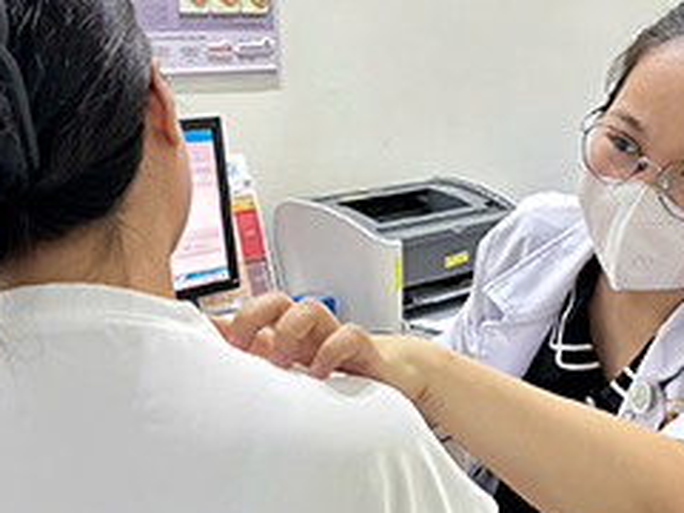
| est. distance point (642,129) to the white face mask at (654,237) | 8.6 cm |
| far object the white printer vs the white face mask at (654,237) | the white printer |
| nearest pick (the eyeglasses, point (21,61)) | point (21,61) |
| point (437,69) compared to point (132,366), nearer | point (132,366) |
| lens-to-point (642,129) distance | 96.9 cm |
